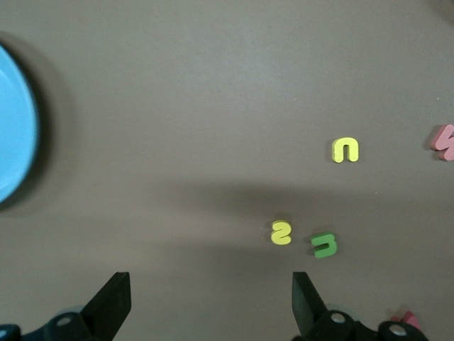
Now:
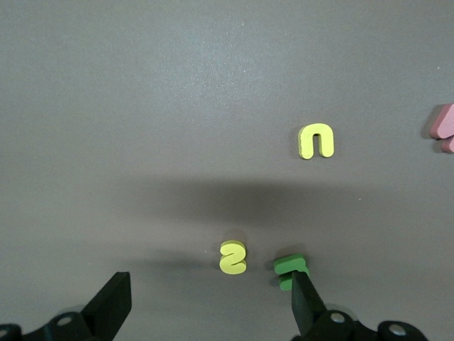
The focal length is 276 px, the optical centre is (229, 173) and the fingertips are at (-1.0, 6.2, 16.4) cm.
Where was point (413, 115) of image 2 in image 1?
[418, 132]
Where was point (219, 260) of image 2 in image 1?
[271, 234]
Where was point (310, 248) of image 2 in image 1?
[338, 227]
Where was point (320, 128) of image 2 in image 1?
[349, 141]
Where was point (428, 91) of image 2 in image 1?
[429, 115]
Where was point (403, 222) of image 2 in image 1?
[408, 212]
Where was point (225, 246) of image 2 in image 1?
[275, 224]
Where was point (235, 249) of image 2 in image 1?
[283, 226]
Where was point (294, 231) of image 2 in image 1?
[326, 214]
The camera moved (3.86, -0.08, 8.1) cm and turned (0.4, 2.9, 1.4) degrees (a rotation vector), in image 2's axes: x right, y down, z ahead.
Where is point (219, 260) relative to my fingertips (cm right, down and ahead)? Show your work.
Same point in image 1: (271, 234)
Lens distortion: small
Without the rotation = (271, 234) rotated by (-0.4, -2.9, -1.4) degrees = (258, 235)
Parallax in x = 258 - 219 = 39 px
Pixels from centre = 258 - 229 = 29 px
Depth = (focal length * move right - pixels from centre * move ahead) / parallax = (276 * 3.86 - 29 * 8.1) / 39 = (1065.36 - 234.9) / 39 = 830.46 / 39 = 21.3 cm
Right of the camera = (x - centre x) * depth / focal length = (219 - 229) * 21.3 / 276 = -0.8 cm
Down from the camera = (y - centre y) * depth / focal length = (260 - 173) * 21.3 / 276 = 6.7 cm
From the fingertips = (right, down, depth) - fingertips = (-0.8, 6.7, 21.3) - (-1.0, 6.2, 16.4) = (0.2, 0.5, 4.9) cm
Between the fingers? no
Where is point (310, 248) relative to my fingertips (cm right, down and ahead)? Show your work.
Same point in image 1: (338, 227)
Lens distortion: small
Without the rotation = (338, 227) rotated by (-0.4, -2.9, -1.4) degrees = (324, 226)
Parallax in y = 226 - 248 = -22 px
Pixels from centre = 226 - 173 = 53 px
Depth = (focal length * move down - pixels from centre * move ahead) / parallax = (276 * (-0.08) - 53 * 8.1) / (-22) = (-22.08 - 429.3) / (-22) = -451.38 / (-22) = 20.5 cm
Right of the camera = (x - centre x) * depth / focal length = (310 - 229) * 20.5 / 276 = 6.0 cm
Down from the camera = (y - centre y) * depth / focal length = (248 - 173) * 20.5 / 276 = 5.6 cm
From the fingertips = (right, down, depth) - fingertips = (6.0, 5.6, 20.5) - (-1.0, 6.2, 16.4) = (7.0, -0.6, 4.1) cm
Between the fingers? no
